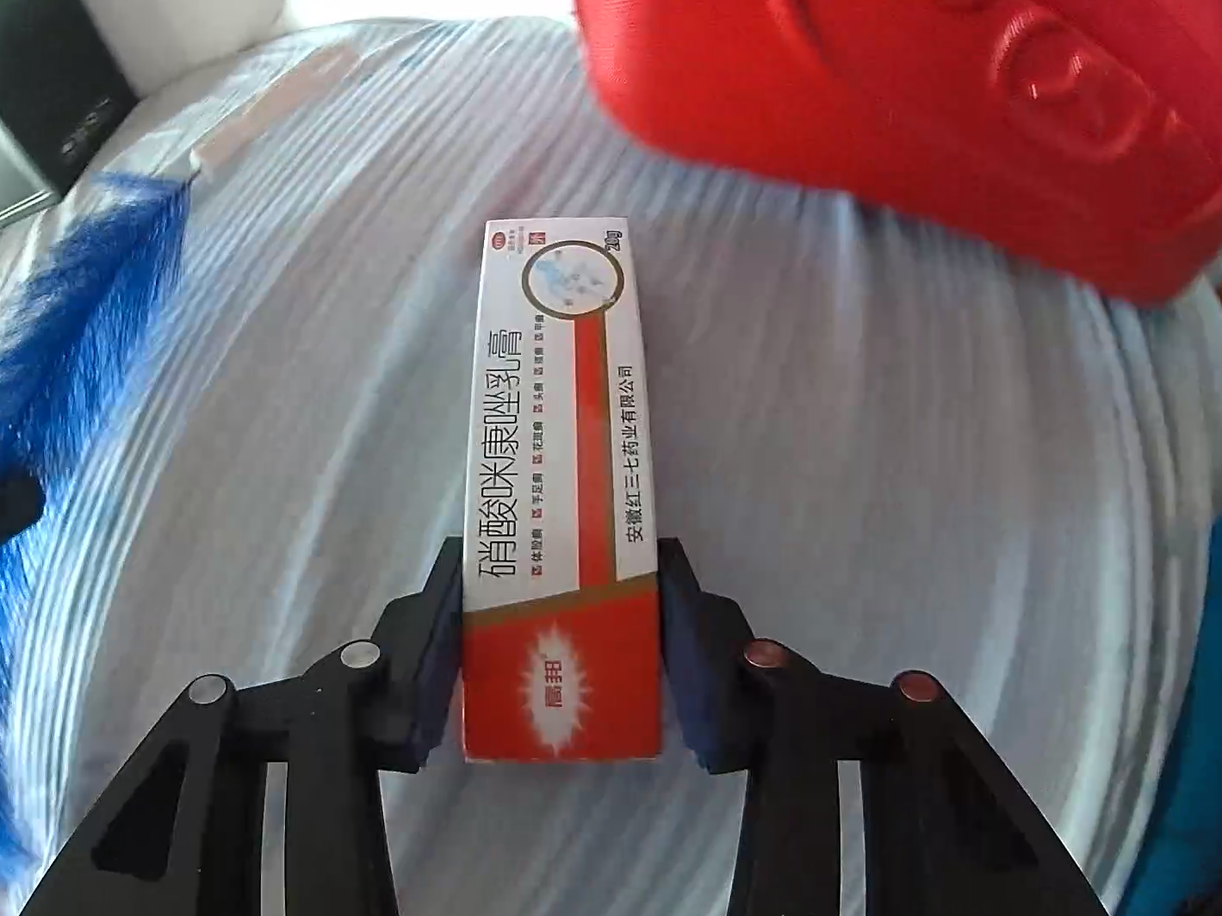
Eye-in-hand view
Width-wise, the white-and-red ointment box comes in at 0.039m.
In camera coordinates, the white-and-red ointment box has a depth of 0.111m.
